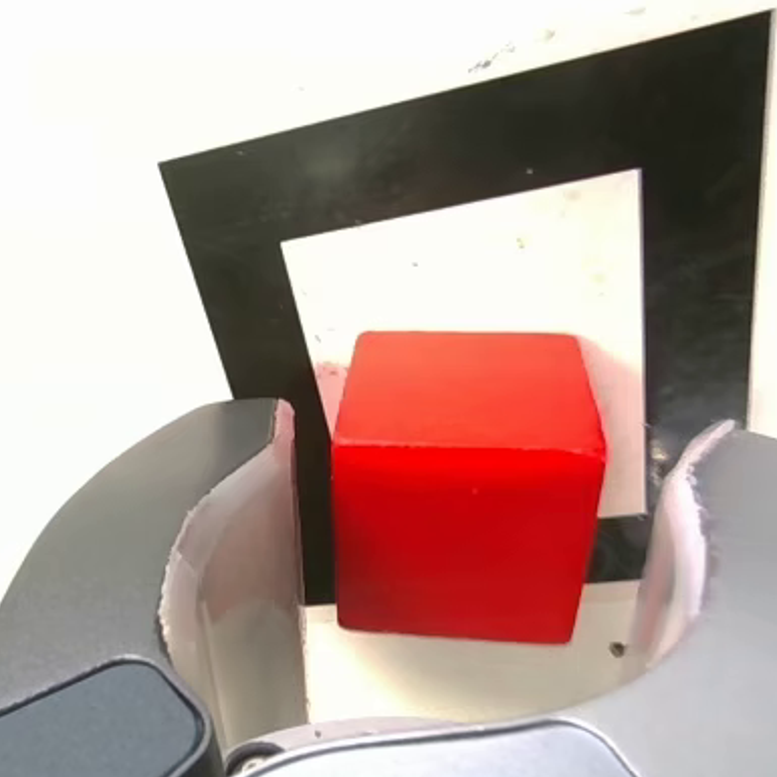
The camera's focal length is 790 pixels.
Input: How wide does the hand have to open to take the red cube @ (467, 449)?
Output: The red cube @ (467, 449): about 3.9 centimeters.
